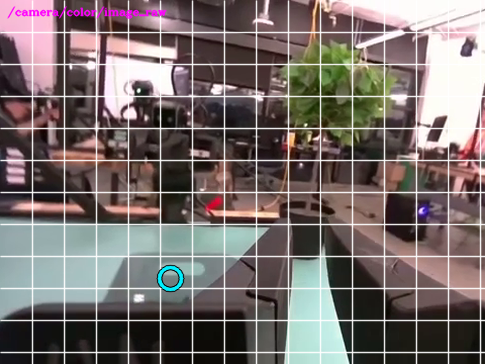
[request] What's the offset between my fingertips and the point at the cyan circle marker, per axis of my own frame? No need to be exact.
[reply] Left 16 centimeters; down 22 centimeters; forward 27 centimeters
